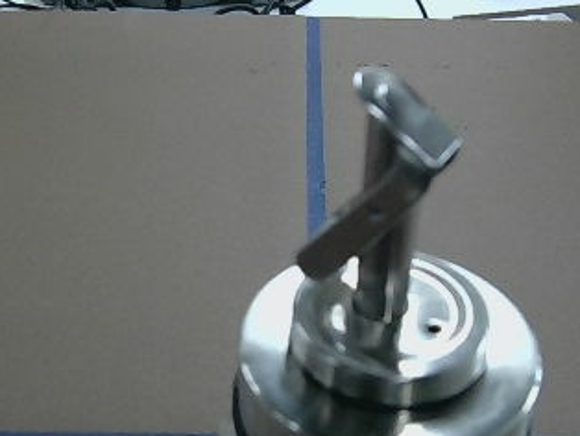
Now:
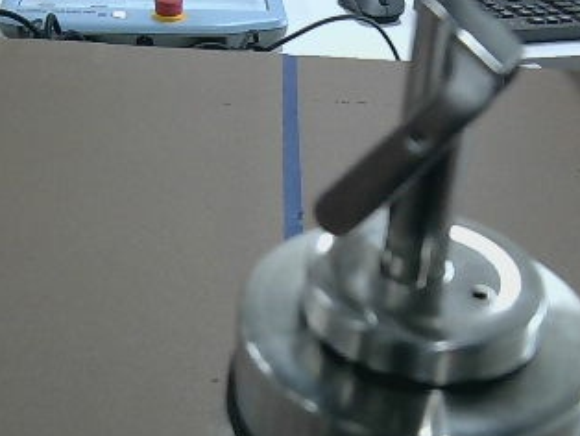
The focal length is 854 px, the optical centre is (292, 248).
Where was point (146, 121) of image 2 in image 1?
[175, 91]
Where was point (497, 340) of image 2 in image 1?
[449, 369]
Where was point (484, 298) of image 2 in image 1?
[438, 331]
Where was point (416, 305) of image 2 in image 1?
[382, 339]
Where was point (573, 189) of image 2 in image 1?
out of view
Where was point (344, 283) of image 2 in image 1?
[322, 320]
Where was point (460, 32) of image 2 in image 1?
[400, 134]
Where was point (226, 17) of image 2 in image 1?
out of view
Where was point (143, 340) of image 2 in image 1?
[176, 311]
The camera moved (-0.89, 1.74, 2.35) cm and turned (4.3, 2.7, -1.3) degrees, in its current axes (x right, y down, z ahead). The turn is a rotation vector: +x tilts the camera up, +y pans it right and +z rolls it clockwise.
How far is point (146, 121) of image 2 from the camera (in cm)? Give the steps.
Same point in image 1: (175, 91)
Lens distortion: small
With the camera's turn undone = (175, 91) rotated by (-4.3, -2.7, 1.3) degrees = (138, 153)
Parallax in y = 153 - 121 = 32 px
Pixels from centre = 153 - 248 = -95 px
Depth = (focal length × move down - pixels from centre × move ahead) / parallax = (854 × 1.74 - (-95) × 2.35) / 32 = (1485.96 - (-223.25)) / 32 = 1709.21 / 32 = 53.4 cm
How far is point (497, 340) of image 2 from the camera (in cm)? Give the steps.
Same point in image 1: (449, 369)
Lens distortion: small
With the camera's turn undone = (449, 369) rotated by (-4.3, -2.7, 1.3) degrees = (406, 437)
Parallax in y = 437 - 340 = 97 px
Pixels from centre = 437 - 248 = 189 px
Depth = (focal length × move down - pixels from centre × move ahead) / parallax = (854 × 1.74 - 189 × 2.35) / 97 = (1485.96 - 444.15) / 97 = 1041.81 / 97 = 10.7 cm
